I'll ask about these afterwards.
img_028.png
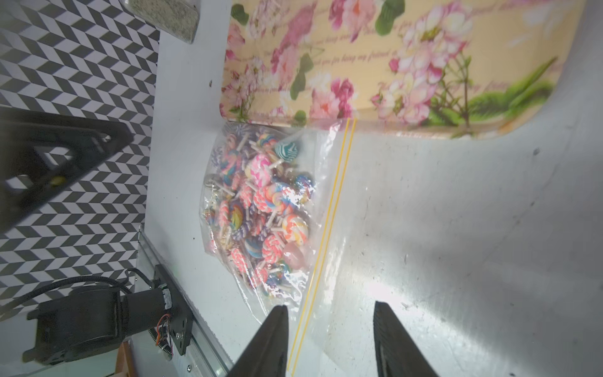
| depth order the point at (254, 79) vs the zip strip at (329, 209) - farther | the point at (254, 79) |
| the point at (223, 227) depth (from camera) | 21.6 centimeters |
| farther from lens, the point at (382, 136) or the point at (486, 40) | the point at (382, 136) |
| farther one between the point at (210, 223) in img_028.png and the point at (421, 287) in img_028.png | the point at (210, 223) in img_028.png |
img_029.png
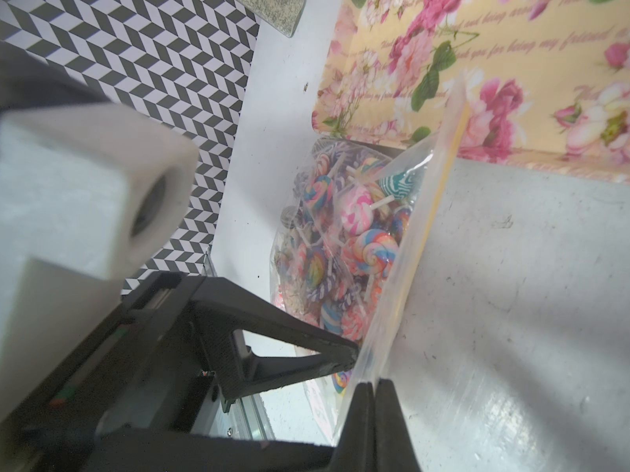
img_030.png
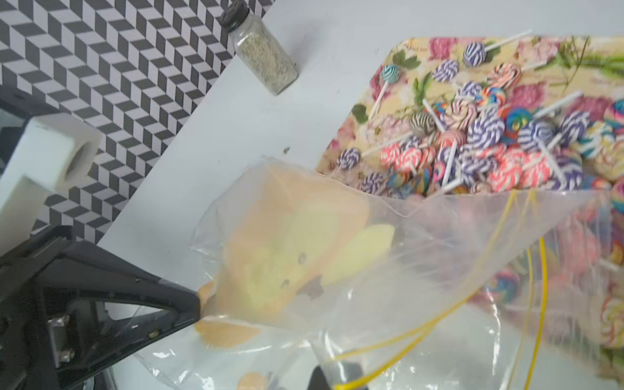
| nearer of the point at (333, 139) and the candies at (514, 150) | the candies at (514, 150) |
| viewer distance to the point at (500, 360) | 20.5 centimeters |
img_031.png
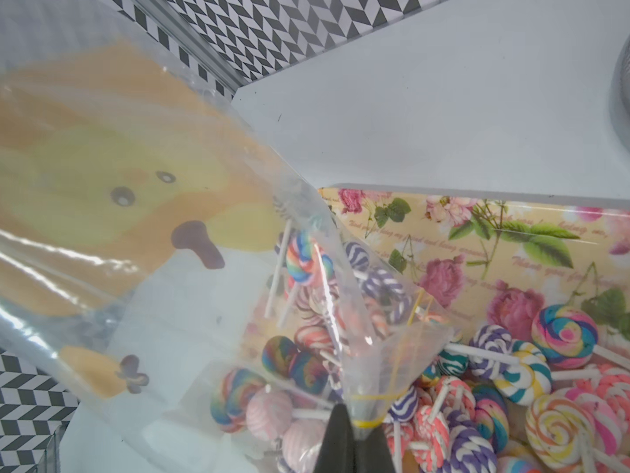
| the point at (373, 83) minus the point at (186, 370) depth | 23.2 centimeters |
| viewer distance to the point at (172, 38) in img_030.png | 65.1 centimeters |
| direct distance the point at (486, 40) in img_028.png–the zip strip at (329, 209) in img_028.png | 12.6 centimeters |
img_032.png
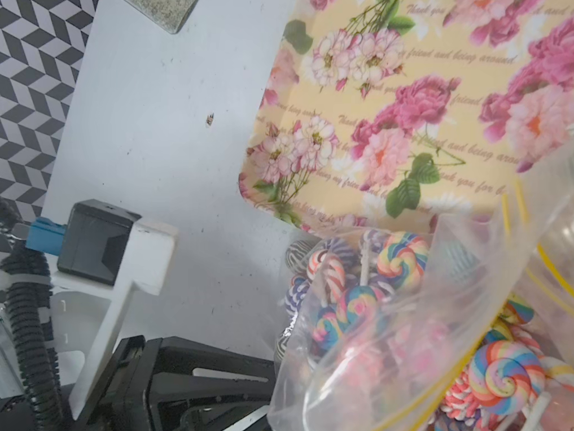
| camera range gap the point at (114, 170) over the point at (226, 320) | 15.4 centimeters |
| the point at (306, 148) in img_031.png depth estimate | 37.7 centimeters |
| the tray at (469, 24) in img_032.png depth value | 21.3 centimeters |
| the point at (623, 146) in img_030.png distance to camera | 22.0 centimeters |
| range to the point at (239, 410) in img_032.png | 19.5 centimeters |
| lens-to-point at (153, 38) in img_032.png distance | 43.6 centimeters |
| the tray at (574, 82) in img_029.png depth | 9.0 centimeters |
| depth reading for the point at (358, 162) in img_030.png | 33.9 centimeters |
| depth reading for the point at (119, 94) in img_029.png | 55.7 centimeters |
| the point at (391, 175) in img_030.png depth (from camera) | 30.9 centimeters |
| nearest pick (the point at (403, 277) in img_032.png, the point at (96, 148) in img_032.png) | the point at (403, 277) in img_032.png |
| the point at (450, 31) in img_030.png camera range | 37.4 centimeters |
